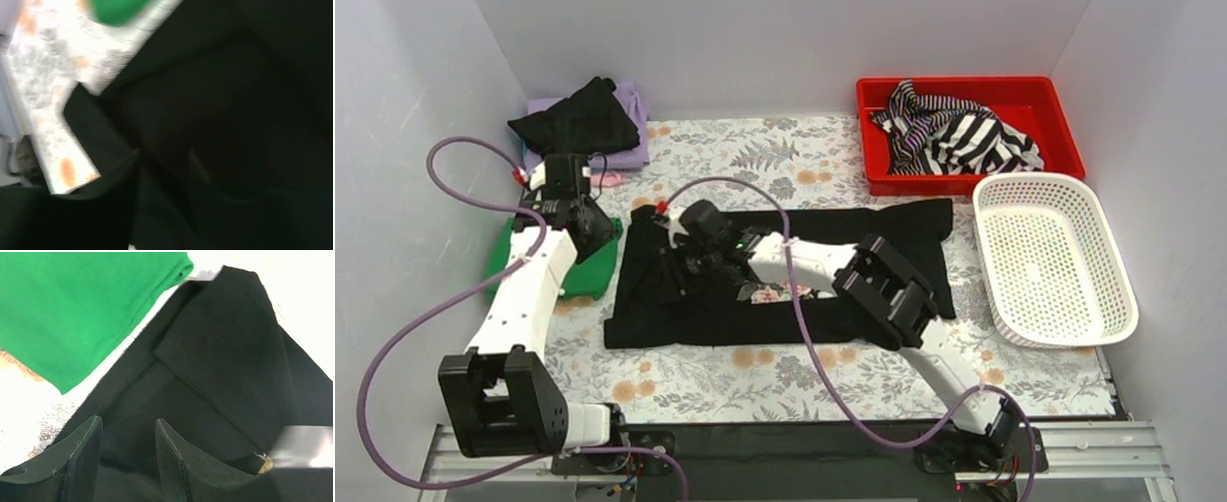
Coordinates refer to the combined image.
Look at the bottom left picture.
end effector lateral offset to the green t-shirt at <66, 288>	Left by 0.05m
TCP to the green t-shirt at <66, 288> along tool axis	0.14m
